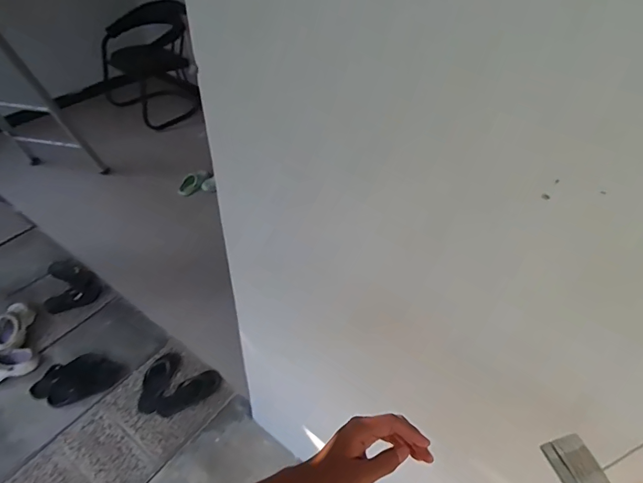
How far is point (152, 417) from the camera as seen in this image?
5.589 feet

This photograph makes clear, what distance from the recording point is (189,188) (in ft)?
8.951

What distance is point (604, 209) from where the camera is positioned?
448 millimetres

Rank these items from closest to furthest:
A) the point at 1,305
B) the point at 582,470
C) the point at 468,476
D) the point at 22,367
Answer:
the point at 582,470 → the point at 468,476 → the point at 22,367 → the point at 1,305

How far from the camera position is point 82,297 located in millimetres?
2010

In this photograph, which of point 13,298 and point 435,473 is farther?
point 13,298

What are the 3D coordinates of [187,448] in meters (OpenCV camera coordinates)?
(-0.523, 0.807, 1.643)

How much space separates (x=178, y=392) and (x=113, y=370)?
0.315m

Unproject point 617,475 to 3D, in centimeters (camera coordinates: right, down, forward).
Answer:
(45.0, 35.5, 64.0)

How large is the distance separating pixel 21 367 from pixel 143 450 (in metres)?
0.603

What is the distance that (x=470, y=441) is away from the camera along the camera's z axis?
4.795 ft

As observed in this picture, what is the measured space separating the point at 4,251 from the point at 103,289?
1.838 ft

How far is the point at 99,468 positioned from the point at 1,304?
1.063m

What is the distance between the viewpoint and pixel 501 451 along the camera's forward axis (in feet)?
4.698

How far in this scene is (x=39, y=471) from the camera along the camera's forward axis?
4.969ft

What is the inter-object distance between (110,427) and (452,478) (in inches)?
51.59

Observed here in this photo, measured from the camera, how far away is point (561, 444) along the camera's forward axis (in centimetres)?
41.4

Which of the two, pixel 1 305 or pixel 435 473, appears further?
pixel 1 305

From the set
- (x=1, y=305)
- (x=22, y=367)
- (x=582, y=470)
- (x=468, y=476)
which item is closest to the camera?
(x=582, y=470)

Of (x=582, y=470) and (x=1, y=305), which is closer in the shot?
(x=582, y=470)

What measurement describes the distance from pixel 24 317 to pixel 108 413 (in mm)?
601

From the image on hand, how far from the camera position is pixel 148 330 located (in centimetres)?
194.6

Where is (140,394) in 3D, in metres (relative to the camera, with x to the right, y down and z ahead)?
(-0.761, 0.642, 1.767)
